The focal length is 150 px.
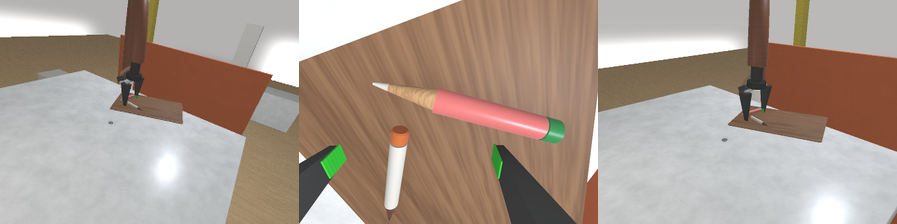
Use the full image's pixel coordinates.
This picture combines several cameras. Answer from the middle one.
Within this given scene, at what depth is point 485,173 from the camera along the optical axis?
4.68 inches

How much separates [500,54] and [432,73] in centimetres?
3.8

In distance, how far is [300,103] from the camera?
0.321 feet

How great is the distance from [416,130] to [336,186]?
0.097 metres

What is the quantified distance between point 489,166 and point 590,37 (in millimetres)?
98

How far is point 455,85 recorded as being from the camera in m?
0.089

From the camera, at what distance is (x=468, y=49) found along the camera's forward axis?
8.0cm

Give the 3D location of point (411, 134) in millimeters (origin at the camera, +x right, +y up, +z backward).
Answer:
(-26, -16, -105)

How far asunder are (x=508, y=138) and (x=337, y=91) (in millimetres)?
115

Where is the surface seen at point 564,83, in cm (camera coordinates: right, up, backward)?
(6.7, 1.6, -8.6)

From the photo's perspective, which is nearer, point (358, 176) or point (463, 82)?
point (463, 82)

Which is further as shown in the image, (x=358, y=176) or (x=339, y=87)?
(x=358, y=176)

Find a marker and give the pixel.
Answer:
(395, 167)

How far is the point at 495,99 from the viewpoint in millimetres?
92

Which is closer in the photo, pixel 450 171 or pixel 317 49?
pixel 317 49

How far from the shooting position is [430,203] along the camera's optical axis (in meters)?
0.137

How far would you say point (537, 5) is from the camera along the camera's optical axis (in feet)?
0.232

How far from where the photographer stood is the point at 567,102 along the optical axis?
91mm
